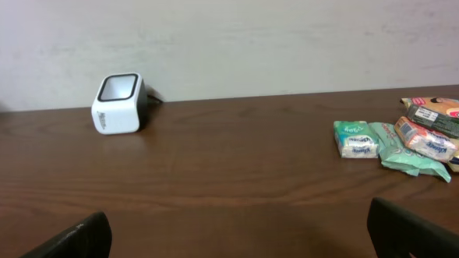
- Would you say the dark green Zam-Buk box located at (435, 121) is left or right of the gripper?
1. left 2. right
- 2
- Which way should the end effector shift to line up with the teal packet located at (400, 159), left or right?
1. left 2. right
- 2
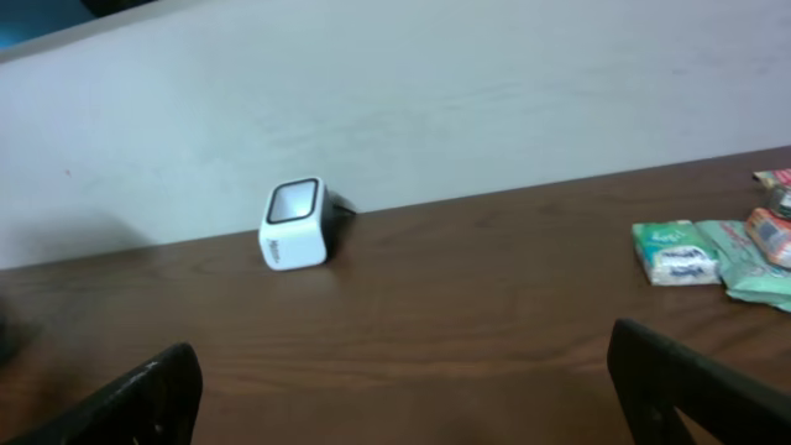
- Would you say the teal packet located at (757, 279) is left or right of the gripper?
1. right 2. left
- 1
